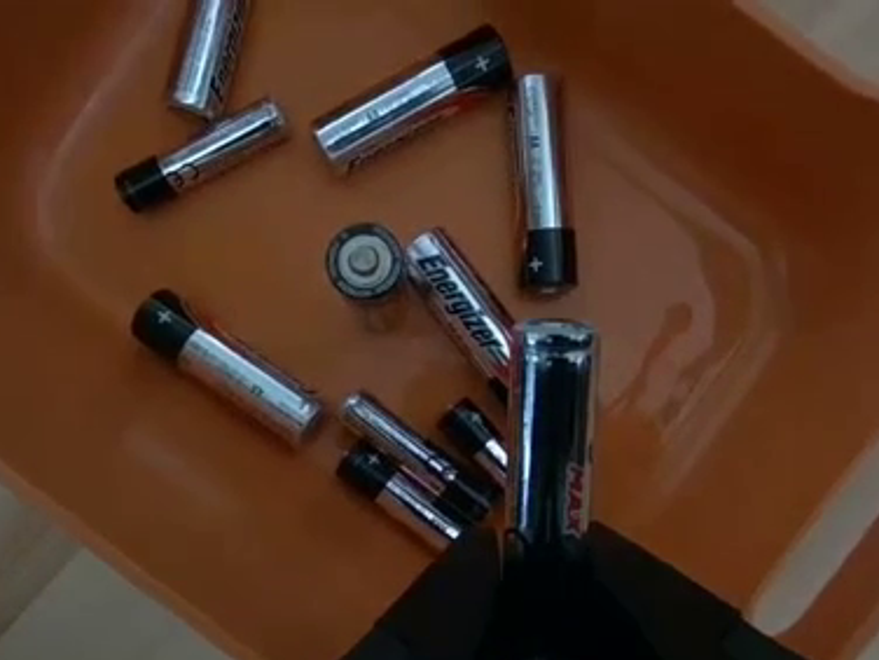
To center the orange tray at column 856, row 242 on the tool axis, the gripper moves 7.5 centimeters to the right and 3.8 centimeters up.
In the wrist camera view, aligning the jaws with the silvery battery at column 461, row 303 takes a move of 0.9 centimeters to the left and 2.3 centimeters up.
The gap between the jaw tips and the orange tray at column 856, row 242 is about 10.8 centimeters.
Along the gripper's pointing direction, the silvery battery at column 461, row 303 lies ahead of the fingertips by 7.7 centimeters.
